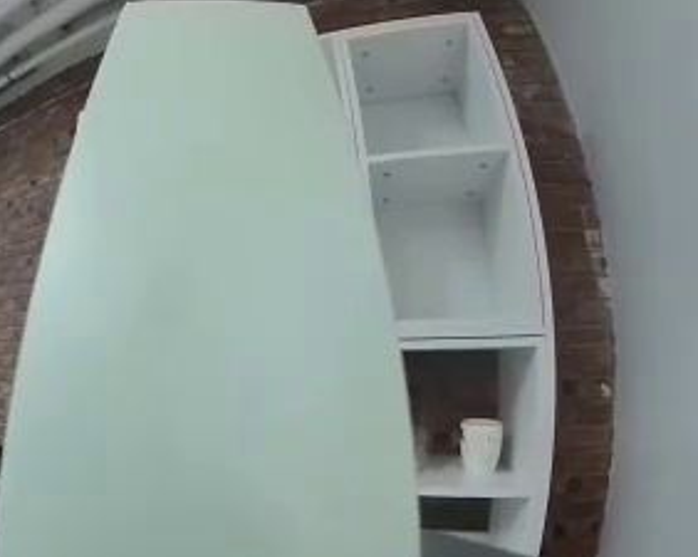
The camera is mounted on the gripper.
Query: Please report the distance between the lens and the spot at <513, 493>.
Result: Roughly 59.8 cm
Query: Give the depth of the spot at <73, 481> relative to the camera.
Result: Roughly 4.5 cm
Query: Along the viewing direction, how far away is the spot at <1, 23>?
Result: Roughly 105.1 cm
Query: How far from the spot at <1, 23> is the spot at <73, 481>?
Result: Roughly 210.9 cm
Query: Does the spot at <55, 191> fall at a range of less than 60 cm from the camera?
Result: Nope
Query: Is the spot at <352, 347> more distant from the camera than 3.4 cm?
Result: Yep
